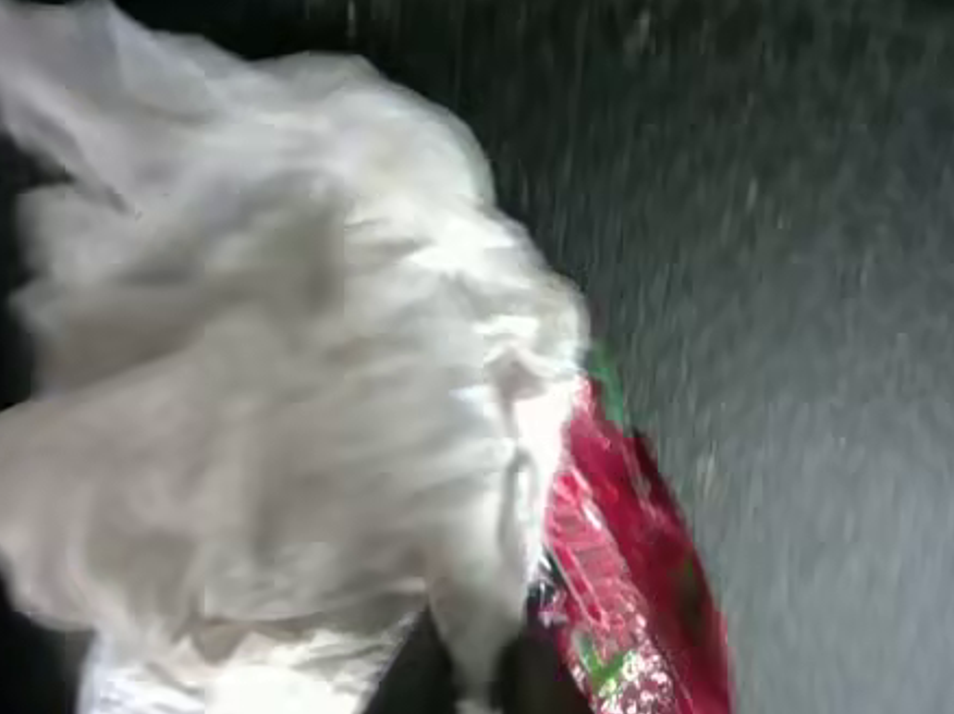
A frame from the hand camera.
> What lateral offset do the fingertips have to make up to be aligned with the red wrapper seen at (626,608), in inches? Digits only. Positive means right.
0.8
